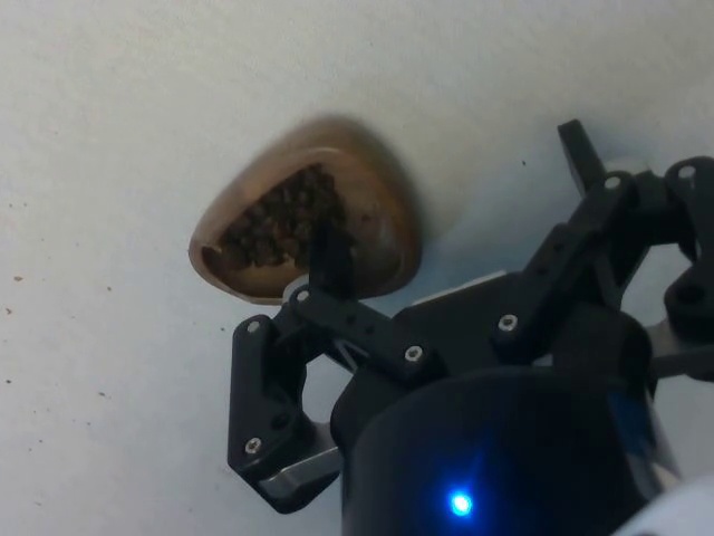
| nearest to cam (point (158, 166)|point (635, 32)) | point (635, 32) |
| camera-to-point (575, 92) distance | 24.8 cm |
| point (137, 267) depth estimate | 31.1 cm |
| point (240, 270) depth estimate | 29.1 cm |
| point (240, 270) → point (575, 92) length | 15.1 cm |
